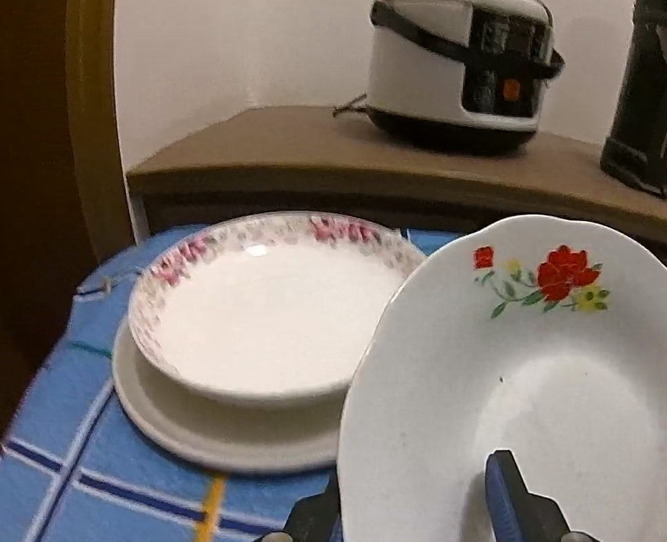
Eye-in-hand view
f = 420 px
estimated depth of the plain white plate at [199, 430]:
0.178 m
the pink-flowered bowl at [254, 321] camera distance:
0.251 m
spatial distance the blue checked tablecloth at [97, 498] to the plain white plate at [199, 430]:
0.061 m
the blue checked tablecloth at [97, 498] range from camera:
0.146 m
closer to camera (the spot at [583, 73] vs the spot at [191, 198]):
The spot at [191, 198]
